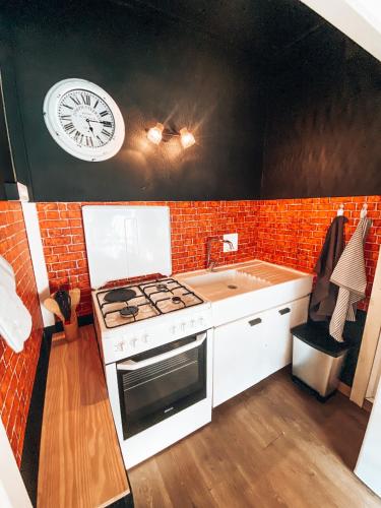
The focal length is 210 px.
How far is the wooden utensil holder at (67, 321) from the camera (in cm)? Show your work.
Edge pixels: (68, 289), (68, 341)
True size ≈ 32.9 cm
Size in pixels = 341 − 289 = 52 px
Distance from the camera = focal length × true size / size in pixels = 210 × 32.9 / 52 = 132.9 cm
